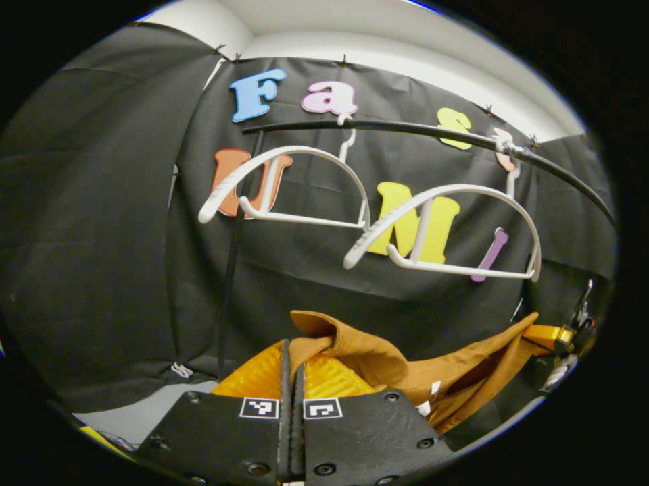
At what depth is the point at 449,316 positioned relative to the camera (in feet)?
2.529

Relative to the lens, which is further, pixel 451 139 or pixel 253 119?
pixel 253 119

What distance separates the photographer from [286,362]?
97mm

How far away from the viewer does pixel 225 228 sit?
0.746 meters

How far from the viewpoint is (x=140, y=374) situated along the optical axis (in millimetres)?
556

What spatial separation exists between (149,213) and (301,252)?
58.4 centimetres

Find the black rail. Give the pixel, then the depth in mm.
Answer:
(405, 129), 227 mm

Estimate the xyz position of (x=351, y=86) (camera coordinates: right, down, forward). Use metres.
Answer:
(0.145, -0.739, 0.669)

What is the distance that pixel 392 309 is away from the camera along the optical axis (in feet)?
2.519

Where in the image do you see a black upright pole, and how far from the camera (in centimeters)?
[230, 270], 39.7 centimeters

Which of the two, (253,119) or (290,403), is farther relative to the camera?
(253,119)

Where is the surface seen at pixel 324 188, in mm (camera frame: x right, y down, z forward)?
(4, -210, 715)

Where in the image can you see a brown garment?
(405, 375)

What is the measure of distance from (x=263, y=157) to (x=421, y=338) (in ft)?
3.161

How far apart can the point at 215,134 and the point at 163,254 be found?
582mm

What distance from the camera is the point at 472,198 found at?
70.0cm

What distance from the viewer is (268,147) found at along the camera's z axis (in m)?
0.698

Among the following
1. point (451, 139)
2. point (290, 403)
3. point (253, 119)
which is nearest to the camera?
point (290, 403)

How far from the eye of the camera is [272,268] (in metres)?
0.737

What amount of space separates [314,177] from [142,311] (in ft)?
2.923

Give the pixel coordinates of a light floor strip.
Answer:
(147, 412)
